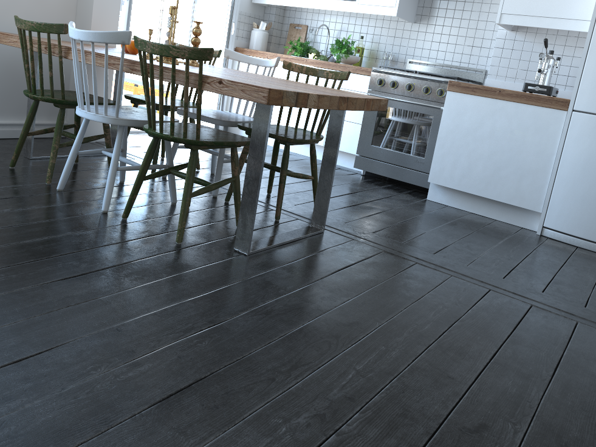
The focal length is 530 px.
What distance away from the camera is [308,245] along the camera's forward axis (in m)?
2.55

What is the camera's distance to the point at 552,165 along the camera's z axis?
133 inches

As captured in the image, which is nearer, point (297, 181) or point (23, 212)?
point (23, 212)

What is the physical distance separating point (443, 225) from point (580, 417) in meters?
1.82

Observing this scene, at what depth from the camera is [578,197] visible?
10.9 feet

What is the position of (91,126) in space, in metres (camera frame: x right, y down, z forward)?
(-1.53, -0.71, 3.88)

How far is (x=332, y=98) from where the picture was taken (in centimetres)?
229

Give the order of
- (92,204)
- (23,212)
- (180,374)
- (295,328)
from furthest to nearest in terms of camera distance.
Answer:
(92,204) > (23,212) > (295,328) > (180,374)

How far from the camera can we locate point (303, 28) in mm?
5204

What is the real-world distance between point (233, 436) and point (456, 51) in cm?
398

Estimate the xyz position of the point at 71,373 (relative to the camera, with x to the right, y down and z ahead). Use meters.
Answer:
(-0.55, 0.36, 1.35)

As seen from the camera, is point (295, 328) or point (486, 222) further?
point (486, 222)

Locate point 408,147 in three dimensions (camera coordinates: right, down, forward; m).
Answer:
(0.86, -0.59, 4.11)

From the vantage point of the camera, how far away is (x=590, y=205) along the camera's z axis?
328 centimetres

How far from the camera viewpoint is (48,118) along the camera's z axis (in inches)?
150

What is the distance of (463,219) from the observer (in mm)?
3531

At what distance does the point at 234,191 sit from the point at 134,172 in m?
1.05

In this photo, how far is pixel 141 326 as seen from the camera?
1.61m

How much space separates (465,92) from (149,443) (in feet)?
10.3

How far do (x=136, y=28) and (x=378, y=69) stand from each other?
11330 millimetres

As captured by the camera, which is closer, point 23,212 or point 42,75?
point 23,212

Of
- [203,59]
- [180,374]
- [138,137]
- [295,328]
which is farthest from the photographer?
[138,137]

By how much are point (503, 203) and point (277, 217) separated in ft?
5.66
